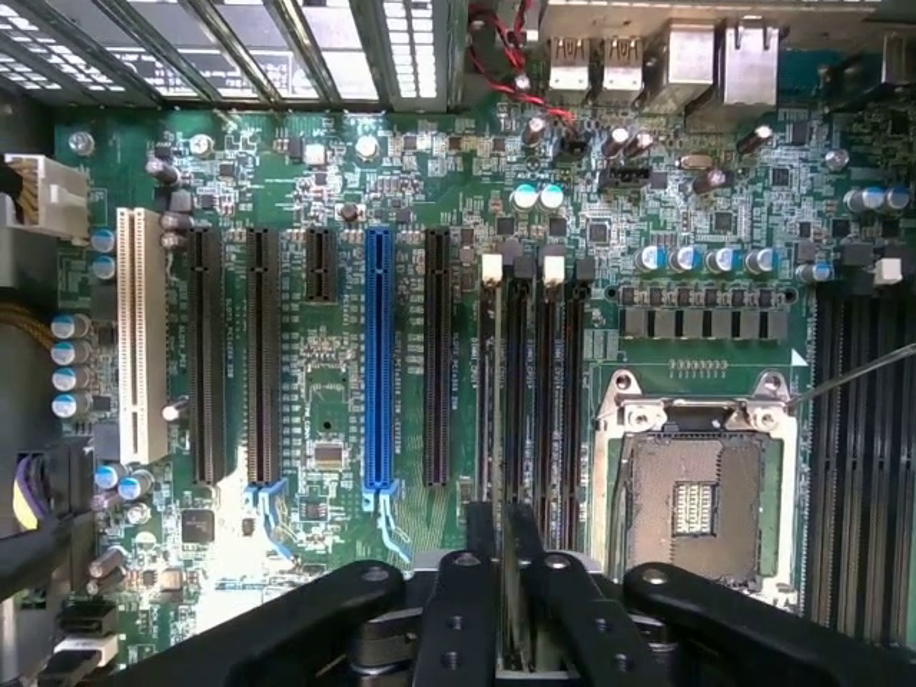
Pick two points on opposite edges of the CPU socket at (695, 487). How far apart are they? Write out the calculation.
Physical span ≈ 7.7 cm
Opposite edges: (592, 486), (796, 488)
Span in pixels = √((796 - 592)² + (488 - 486)²) = 204 px
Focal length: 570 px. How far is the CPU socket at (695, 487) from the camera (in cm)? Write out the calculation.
Distance from the camera = focal length × physical span / span in pixels = 570 × 7.7 / 204 = 21.5 cm
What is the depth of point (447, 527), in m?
0.206
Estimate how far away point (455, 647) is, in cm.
7.7
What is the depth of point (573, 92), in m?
0.187
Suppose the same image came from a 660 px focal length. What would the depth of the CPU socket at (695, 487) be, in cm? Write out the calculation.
Distance from the camera = focal length × physical span / span in pixels = 660 × 7.7 / 204 = 24.9 cm
